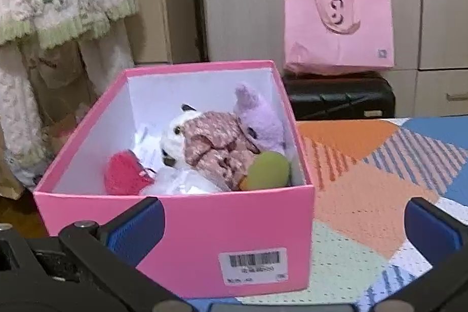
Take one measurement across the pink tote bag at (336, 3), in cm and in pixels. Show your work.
True size ≈ 31.3 cm
Endpoints: (284, 4), (390, 2)
Size in the image = √((390 − 284)² + (4 − 2)²) = 106 px
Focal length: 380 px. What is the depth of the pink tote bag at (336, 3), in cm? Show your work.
Depth = focal length × true size ÷ size in the image = 380 × 31.3 ÷ 106 = 112.2 cm
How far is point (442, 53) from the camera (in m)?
1.228
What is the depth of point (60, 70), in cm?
126.6
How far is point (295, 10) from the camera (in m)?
1.067
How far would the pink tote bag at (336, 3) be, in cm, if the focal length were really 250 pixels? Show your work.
Depth = focal length × true size ÷ size in the image = 250 × 31.3 ÷ 106 = 73.8 cm
